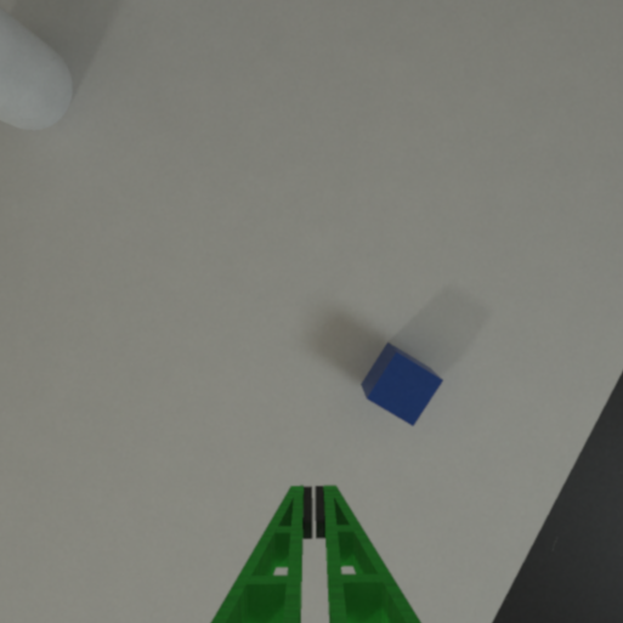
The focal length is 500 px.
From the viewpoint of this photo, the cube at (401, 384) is 23.9 centimeters away.
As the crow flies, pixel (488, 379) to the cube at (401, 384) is 5.9 centimeters.
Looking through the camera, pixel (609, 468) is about 27.3 centimeters away.
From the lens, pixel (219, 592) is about 28.0 centimeters away.
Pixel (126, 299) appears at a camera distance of 26.1 centimeters.
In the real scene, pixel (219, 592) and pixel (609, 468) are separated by 23.0 centimeters, point to point.
